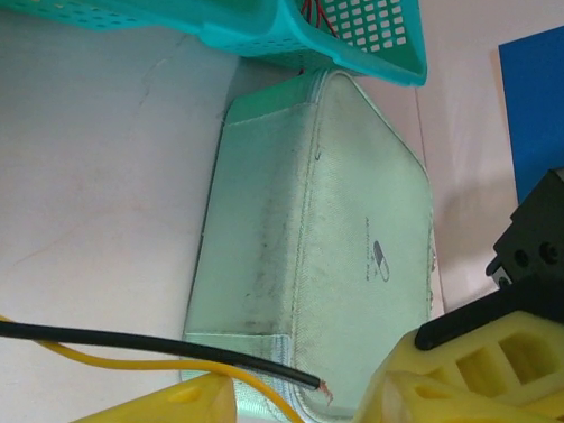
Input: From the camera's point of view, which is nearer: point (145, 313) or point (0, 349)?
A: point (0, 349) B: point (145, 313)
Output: A: point (0, 349)
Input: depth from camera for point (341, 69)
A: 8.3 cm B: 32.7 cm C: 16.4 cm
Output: B: 32.7 cm
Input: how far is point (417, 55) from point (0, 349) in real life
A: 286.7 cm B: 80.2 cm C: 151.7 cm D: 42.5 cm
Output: D: 42.5 cm
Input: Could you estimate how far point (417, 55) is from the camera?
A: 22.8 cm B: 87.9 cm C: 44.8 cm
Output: C: 44.8 cm
